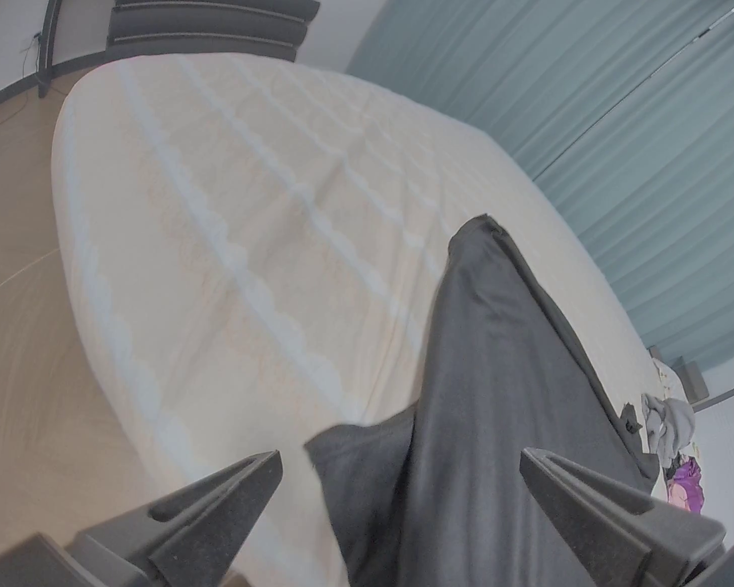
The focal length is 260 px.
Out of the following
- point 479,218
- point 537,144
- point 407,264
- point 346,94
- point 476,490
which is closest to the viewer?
point 476,490

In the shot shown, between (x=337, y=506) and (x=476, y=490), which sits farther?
(x=476, y=490)

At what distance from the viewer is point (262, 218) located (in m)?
0.17

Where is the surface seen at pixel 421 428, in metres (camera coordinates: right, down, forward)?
(0.030, 0.077, 0.133)

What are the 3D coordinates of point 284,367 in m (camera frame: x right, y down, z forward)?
(-0.043, 0.037, 0.128)

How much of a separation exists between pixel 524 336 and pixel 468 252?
4.22 inches

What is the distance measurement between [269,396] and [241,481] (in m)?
0.05

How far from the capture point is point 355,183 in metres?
0.25

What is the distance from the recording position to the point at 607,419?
0.25 m

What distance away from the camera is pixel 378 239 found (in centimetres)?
21.6

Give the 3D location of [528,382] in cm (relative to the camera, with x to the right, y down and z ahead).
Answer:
(14.6, 7.9, 19.9)

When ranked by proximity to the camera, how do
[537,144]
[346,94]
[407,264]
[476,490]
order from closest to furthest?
1. [476,490]
2. [407,264]
3. [346,94]
4. [537,144]

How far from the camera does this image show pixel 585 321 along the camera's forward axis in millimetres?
397

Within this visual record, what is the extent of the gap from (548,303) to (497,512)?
278 mm

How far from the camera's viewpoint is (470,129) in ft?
2.96

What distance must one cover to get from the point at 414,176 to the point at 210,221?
254 millimetres

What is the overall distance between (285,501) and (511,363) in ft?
0.66

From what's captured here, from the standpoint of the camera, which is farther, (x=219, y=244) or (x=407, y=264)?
(x=407, y=264)

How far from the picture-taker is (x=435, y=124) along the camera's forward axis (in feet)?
1.93

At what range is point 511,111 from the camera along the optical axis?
3.959 feet

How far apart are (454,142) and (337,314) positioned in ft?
1.96

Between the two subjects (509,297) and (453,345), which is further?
(509,297)

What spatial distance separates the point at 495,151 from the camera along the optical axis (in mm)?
906
